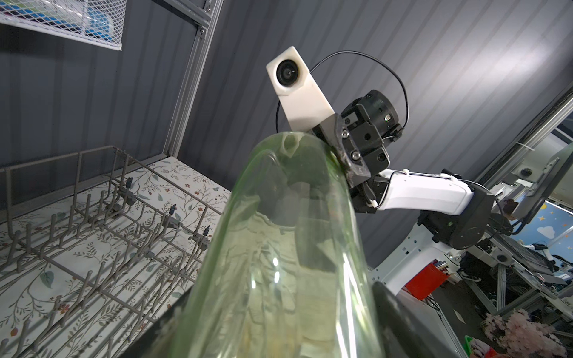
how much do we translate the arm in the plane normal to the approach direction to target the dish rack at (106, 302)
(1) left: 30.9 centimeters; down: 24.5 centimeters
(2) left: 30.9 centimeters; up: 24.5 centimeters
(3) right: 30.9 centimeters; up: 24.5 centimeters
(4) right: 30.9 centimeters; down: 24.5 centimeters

1

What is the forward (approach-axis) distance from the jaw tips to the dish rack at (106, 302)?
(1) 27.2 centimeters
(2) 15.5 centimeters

2

